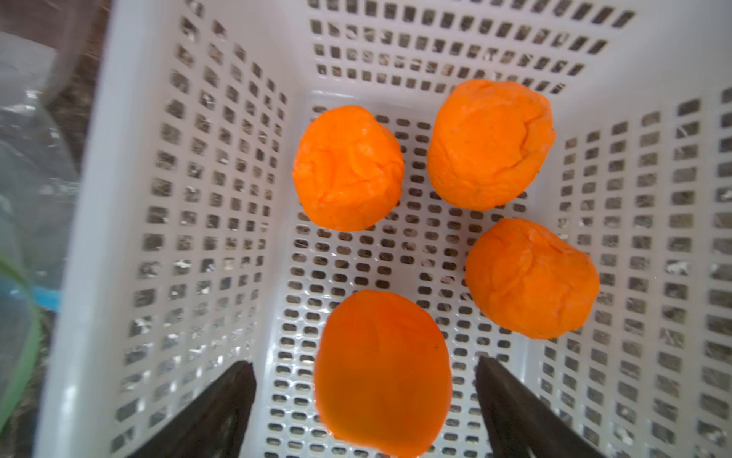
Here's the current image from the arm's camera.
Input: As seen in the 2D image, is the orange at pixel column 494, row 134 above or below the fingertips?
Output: Above
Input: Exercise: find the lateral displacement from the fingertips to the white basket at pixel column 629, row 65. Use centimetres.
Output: right by 14.2
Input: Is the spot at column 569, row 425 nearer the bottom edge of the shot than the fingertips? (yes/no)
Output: Yes
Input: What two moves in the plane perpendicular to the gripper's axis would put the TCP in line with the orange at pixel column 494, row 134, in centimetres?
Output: right by 6.2; up by 7.0
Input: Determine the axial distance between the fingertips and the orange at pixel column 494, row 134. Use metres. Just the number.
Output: 0.069
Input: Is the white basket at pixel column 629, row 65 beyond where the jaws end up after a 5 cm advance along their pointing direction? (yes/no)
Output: Yes
